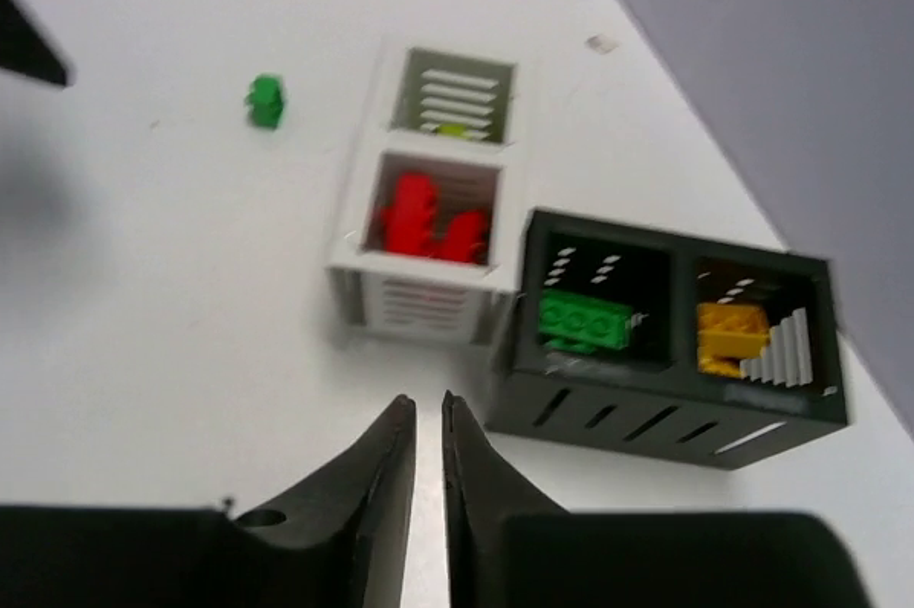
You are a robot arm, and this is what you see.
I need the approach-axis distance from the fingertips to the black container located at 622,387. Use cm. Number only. 10.4
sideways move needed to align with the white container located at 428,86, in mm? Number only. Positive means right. -15
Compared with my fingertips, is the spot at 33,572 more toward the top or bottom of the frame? Bottom
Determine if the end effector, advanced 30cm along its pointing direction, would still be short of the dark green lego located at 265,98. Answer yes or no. Yes
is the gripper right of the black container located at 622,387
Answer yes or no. No
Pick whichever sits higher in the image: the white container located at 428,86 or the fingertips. The white container located at 428,86
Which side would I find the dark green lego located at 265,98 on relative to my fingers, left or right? left
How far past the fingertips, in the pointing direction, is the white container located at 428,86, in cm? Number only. 33.5
